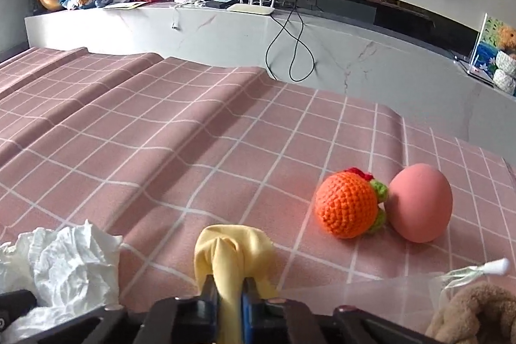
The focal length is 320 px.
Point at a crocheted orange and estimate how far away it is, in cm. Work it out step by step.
Pixel: (347, 205)
Edges: (342, 170), (361, 235)
Size in the image = √((361 − 342)² + (235 − 170)²) = 68 px
True size ≈ 4.3 cm
Distance from the camera = focal length × true size ÷ size in the image = 320 × 4.3 ÷ 68 = 20.2 cm
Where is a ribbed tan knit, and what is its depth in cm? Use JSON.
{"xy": [494, 324], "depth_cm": 11.3}
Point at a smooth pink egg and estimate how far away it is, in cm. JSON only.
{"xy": [421, 202], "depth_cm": 18.1}
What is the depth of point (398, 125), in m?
0.330
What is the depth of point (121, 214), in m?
0.205
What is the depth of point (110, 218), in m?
0.200
